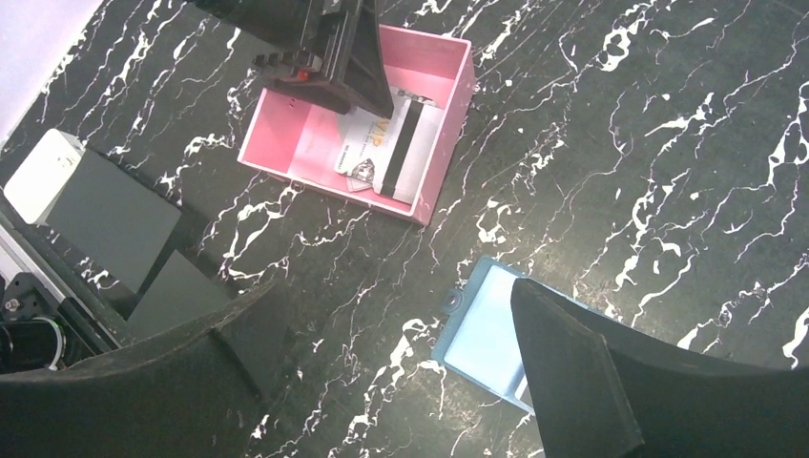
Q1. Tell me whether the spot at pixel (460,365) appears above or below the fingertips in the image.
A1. below

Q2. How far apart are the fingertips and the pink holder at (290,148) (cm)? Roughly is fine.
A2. 32

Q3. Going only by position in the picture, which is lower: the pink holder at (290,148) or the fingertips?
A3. the fingertips

